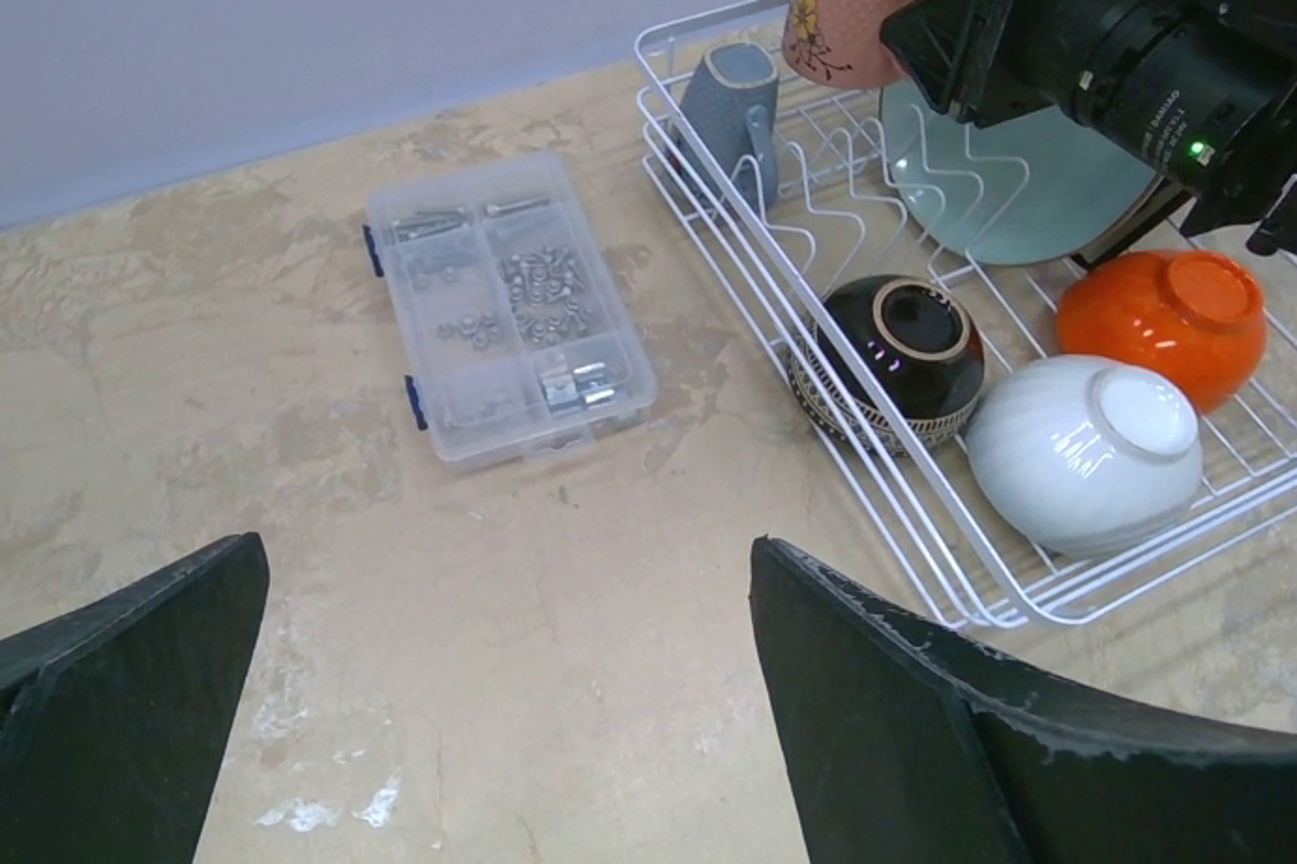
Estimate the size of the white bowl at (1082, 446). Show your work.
Physical size ≈ 10.6 cm
Edge pixels: (1043, 360), (1135, 544)
Size in pixels = √((1135 − 1043)² + (544 − 360)²) = 206 px
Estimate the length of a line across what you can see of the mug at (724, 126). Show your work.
Physical size ≈ 4.9 cm
Edge pixels: (692, 126), (773, 126)
Size in pixels = 773 − 692 = 81 px
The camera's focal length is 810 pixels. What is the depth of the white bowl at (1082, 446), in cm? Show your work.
Distance from the camera = focal length × physical size / size in pixels = 810 × 10.6 / 206 = 41.7 cm
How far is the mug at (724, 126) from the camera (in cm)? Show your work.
Distance from the camera = focal length × physical size / size in pixels = 810 × 4.9 / 81 = 49.0 cm
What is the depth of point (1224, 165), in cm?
29.4
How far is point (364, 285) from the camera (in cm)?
55.1
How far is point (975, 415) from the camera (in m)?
0.465
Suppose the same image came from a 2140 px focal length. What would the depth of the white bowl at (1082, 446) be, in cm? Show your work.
Distance from the camera = focal length × physical size / size in pixels = 2140 × 10.6 / 206 = 110.1 cm
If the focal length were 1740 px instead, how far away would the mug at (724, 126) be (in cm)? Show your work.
Distance from the camera = focal length × physical size / size in pixels = 1740 × 4.9 / 81 = 105.3 cm
